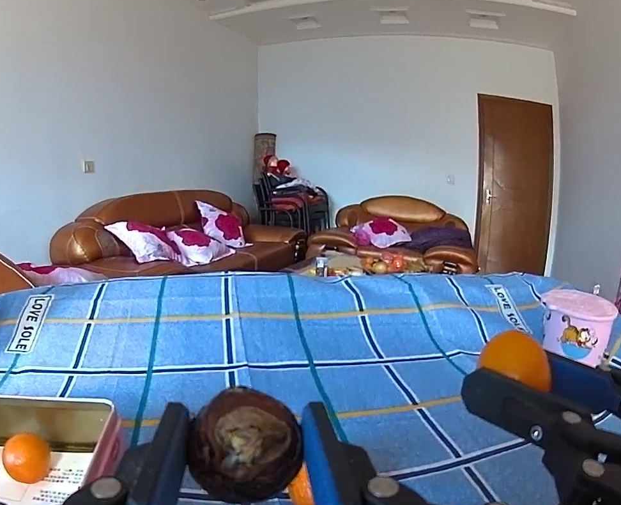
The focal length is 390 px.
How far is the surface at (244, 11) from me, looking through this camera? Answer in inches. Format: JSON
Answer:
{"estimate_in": 138.5}
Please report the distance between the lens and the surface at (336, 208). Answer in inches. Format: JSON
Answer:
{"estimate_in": 177.0}
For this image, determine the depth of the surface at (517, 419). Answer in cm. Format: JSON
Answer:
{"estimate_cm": 11.2}
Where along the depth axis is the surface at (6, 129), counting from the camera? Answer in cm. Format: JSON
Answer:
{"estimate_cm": 179.6}
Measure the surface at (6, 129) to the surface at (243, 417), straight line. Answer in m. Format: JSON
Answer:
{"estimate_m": 2.627}
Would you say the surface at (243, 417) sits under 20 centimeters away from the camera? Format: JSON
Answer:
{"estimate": true}
